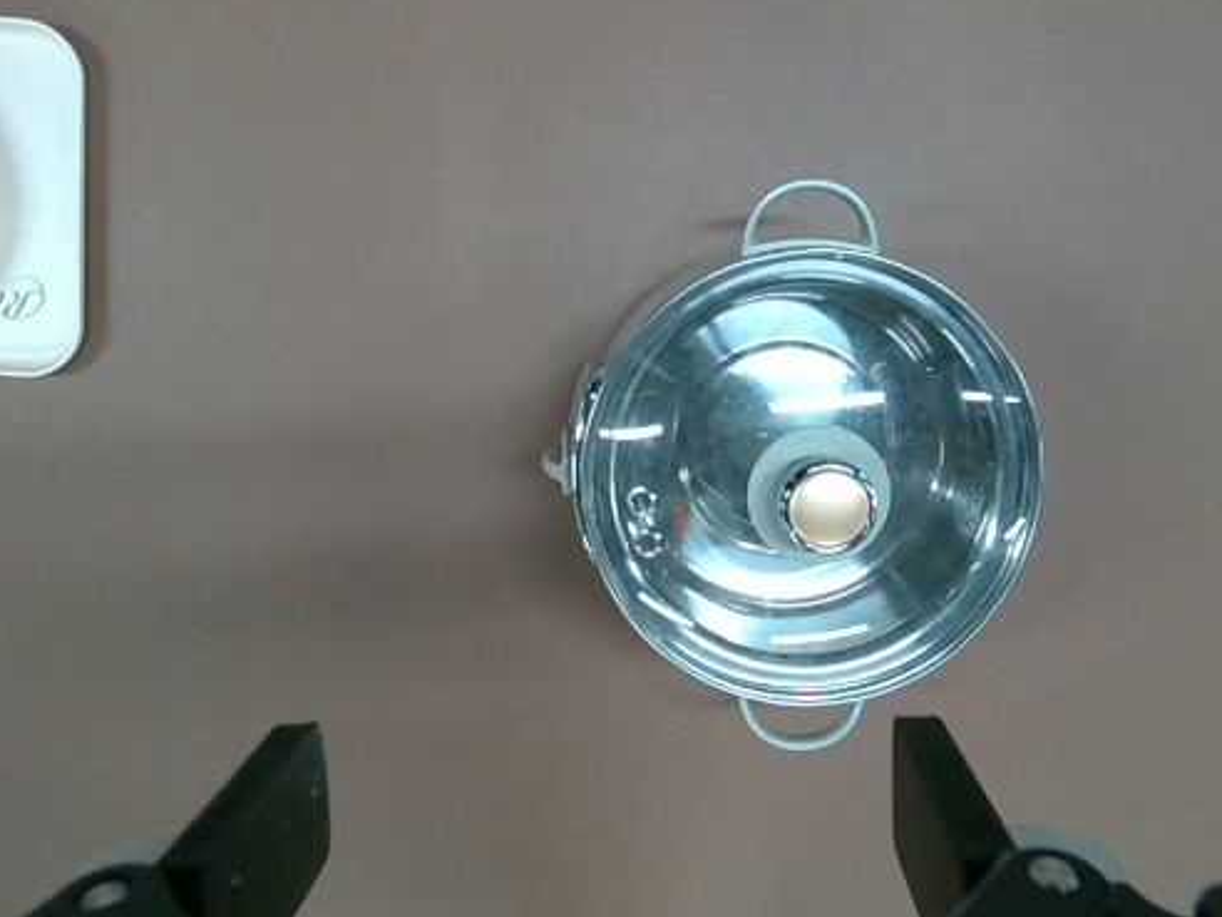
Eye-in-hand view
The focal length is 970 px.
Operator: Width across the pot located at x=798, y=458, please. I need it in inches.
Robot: 9.7 inches
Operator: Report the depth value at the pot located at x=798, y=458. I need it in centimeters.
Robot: 46.1 centimeters
